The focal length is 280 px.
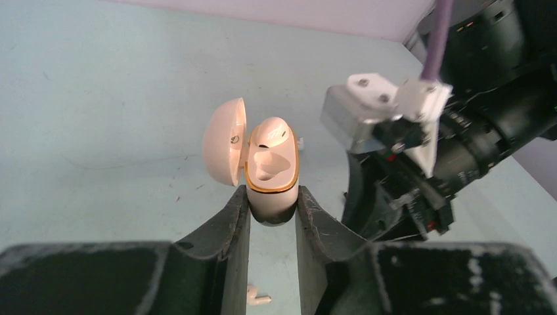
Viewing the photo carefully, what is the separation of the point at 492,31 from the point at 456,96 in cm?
4.8

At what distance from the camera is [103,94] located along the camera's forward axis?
397 mm

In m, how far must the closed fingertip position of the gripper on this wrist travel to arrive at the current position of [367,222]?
0.11

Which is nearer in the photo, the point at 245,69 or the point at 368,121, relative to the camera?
the point at 368,121

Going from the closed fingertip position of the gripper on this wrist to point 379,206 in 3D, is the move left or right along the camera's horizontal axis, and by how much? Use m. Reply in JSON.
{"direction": "right", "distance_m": 0.074}

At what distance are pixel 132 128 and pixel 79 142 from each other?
0.06 m

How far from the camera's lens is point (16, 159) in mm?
305

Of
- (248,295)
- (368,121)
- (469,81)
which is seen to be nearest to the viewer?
(368,121)

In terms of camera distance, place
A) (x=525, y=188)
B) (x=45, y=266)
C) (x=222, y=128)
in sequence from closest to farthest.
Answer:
(x=45, y=266) → (x=222, y=128) → (x=525, y=188)

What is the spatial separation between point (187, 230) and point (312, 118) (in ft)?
0.97

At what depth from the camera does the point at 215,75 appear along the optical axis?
501 millimetres

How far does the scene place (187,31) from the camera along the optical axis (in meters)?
0.56

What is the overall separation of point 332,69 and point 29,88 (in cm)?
54.3

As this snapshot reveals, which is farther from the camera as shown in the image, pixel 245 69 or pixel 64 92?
pixel 245 69

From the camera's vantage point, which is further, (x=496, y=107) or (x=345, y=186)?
(x=345, y=186)

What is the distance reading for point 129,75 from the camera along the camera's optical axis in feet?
1.43

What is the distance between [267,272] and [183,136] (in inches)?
8.46

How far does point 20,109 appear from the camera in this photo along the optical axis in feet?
1.12

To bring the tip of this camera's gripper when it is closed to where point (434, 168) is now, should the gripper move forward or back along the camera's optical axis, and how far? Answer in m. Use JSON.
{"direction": "forward", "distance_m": 0.045}

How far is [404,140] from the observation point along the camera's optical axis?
147 millimetres

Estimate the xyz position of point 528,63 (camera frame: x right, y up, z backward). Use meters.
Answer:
(0.153, 0.058, -0.173)

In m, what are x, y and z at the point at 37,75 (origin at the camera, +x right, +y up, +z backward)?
(-0.333, 0.113, -0.382)

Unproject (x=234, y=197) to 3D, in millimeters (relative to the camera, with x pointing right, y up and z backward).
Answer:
(-21, -18, -126)

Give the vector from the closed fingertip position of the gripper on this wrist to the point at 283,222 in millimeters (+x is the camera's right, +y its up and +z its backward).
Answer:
(4, -10, 29)

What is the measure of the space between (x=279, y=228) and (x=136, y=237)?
0.528 feet

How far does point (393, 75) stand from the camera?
2.414ft

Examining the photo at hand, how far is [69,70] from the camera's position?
40.5 centimetres
